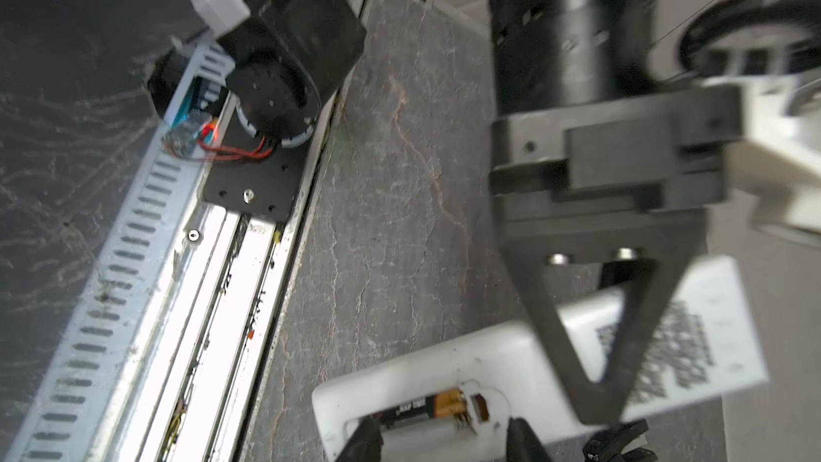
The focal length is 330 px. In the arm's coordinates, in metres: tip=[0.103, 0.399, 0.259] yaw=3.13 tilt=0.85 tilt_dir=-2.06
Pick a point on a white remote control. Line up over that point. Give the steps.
White remote control: pixel (505, 372)
Going straight down, the gripper lands at: (383, 403)
Offset right in the picture ≈ 0.040 m
Offset up in the picture ≈ 0.011 m
Picture right, in the arm's axes = (cos(yaw), sin(yaw)) = (cos(3.13), sin(3.13)) = (-1.000, 0.012)
Picture up, in the arm's axes = (-sin(yaw), cos(yaw)) = (-0.012, -1.000)
Move = offset right * picture right + offset up * picture up = 0.040 * (-1.000, 0.012) + 0.011 * (-0.012, -1.000) = (-0.040, -0.011) m
New position = tip + move = (0.103, 0.399) + (-0.040, -0.011) = (0.063, 0.388) m
Length of the move = sqrt((-0.040)^2 + (-0.011)^2) = 0.041 m
Lined up already (within 0.02 m)? 0.041 >= 0.02, so no
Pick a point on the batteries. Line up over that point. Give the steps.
Batteries: pixel (428, 411)
Going straight down, the gripper lands at: (383, 403)
Offset right in the picture ≈ 0.015 m
Offset up in the picture ≈ -0.003 m
Picture right, in the arm's axes = (cos(yaw), sin(yaw)) = (cos(3.13), sin(3.13)) = (-1.000, 0.012)
Picture up, in the arm's axes = (-sin(yaw), cos(yaw)) = (-0.012, -1.000)
Move = offset right * picture right + offset up * picture up = 0.015 * (-1.000, 0.012) + (-0.003) * (-0.012, -1.000) = (-0.015, 0.003) m
New position = tip + move = (0.103, 0.399) + (-0.015, 0.003) = (0.088, 0.402) m
Length of the move = sqrt((-0.015)^2 + 0.003^2) = 0.015 m
Lined up already (within 0.02 m)? 0.015 < 0.02, so yes
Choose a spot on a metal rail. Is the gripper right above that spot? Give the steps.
Metal rail: pixel (160, 305)
Going straight down, the gripper lands at: (383, 403)
Offset right in the picture ≈ -0.123 m
Offset up in the picture ≈ 0.050 m
Picture right, in the arm's axes = (cos(yaw), sin(yaw)) = (cos(3.13), sin(3.13)) = (-1.000, 0.012)
Picture up, in the arm's axes = (-sin(yaw), cos(yaw)) = (-0.012, -1.000)
Move = offset right * picture right + offset up * picture up = -0.123 * (-1.000, 0.012) + 0.050 * (-0.012, -1.000) = (0.122, -0.051) m
New position = tip + move = (0.103, 0.399) + (0.122, -0.051) = (0.225, 0.348) m
Length of the move = sqrt(0.122^2 + (-0.051)^2) = 0.132 m
Lined up (within 0.02 m)? 0.132 >= 0.02, so no
